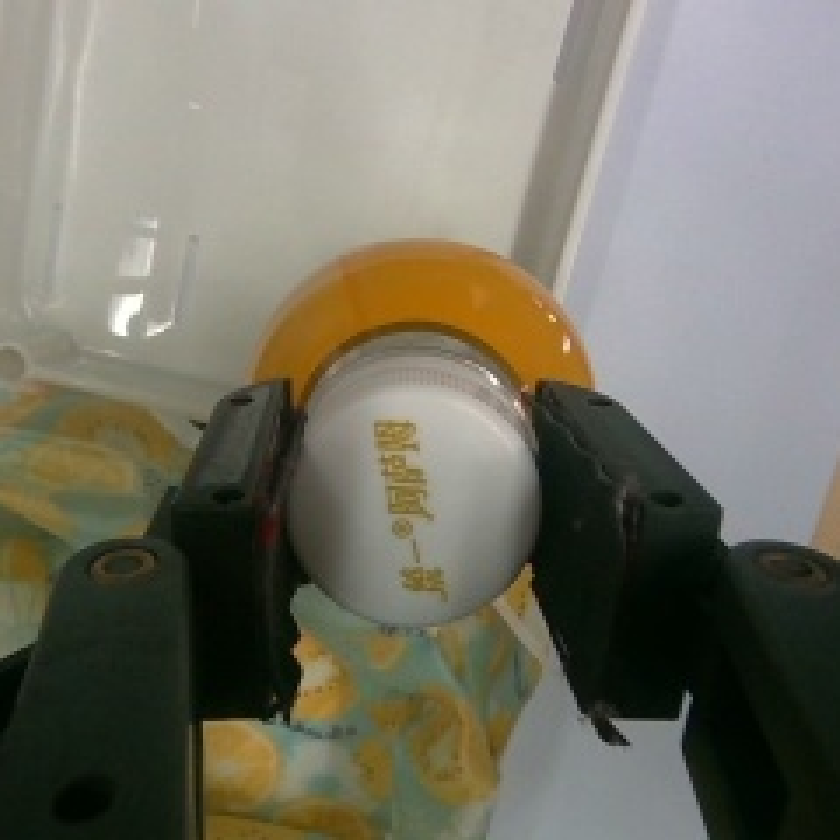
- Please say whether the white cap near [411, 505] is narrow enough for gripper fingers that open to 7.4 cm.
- Yes
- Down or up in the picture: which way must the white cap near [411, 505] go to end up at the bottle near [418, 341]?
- Up
